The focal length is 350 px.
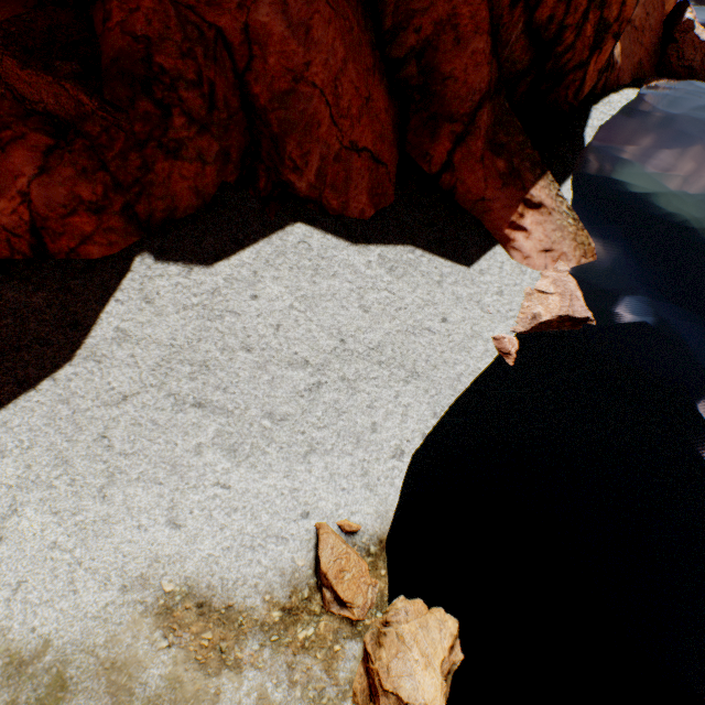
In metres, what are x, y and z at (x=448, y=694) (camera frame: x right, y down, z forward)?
(1.63, 5.77, 5.95)

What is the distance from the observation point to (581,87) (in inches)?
649

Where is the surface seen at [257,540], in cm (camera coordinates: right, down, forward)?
(-173, 341, 640)

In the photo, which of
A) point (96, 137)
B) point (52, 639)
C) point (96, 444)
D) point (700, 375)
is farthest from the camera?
point (700, 375)

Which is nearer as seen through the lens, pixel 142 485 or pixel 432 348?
pixel 142 485

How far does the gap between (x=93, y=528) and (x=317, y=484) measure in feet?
12.7

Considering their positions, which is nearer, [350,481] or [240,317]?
[350,481]

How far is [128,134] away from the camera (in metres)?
7.29

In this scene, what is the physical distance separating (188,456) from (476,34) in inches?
541

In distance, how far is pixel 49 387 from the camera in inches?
269

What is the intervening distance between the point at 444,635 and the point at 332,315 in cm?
665

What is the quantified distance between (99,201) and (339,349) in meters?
5.94

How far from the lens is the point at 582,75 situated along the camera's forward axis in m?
16.1

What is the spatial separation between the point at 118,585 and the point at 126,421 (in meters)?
2.74

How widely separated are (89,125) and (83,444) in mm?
6325

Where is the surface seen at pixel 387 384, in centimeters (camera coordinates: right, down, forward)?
(84, 78, 848)

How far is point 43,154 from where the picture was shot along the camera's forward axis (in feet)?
23.5

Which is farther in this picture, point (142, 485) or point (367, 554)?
point (367, 554)

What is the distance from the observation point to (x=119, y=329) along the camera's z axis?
7348 millimetres

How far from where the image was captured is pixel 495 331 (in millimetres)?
10117

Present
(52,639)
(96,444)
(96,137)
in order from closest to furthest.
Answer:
(52,639)
(96,444)
(96,137)

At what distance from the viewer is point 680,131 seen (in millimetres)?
18062

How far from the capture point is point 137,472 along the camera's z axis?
649cm
